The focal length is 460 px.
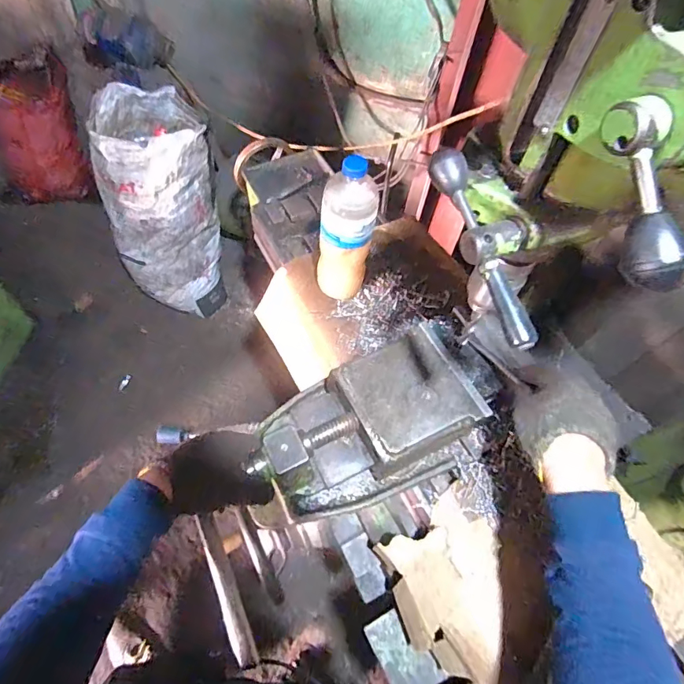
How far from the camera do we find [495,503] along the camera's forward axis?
2.057ft

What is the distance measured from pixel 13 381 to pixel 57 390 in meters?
0.140

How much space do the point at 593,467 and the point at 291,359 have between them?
463 millimetres

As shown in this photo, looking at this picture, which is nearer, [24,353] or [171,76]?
[171,76]

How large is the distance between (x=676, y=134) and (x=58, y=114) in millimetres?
2281

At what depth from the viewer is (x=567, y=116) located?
26.7cm

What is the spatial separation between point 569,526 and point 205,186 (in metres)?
1.330

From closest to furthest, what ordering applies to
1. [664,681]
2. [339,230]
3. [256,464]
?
[664,681] < [256,464] < [339,230]

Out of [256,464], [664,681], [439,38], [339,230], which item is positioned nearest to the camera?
[664,681]

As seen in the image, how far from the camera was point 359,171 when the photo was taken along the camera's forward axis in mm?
569

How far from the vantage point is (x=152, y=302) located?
1773 millimetres

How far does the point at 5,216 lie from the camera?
6.514ft

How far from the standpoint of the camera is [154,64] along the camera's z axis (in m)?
1.368

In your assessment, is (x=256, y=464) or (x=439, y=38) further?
(x=439, y=38)

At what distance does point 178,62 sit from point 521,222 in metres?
1.757

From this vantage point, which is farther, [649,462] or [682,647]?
[649,462]

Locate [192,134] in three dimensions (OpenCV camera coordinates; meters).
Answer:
(-0.411, -0.568, 1.202)

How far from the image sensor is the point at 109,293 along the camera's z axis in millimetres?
1747

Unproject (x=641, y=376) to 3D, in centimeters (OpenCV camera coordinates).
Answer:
(54.3, 6.1, 85.8)

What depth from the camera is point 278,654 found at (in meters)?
1.272

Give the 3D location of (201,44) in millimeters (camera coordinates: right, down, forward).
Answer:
(-507, -1069, 1562)

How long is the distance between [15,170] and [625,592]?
2437 millimetres

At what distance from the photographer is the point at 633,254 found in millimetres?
231
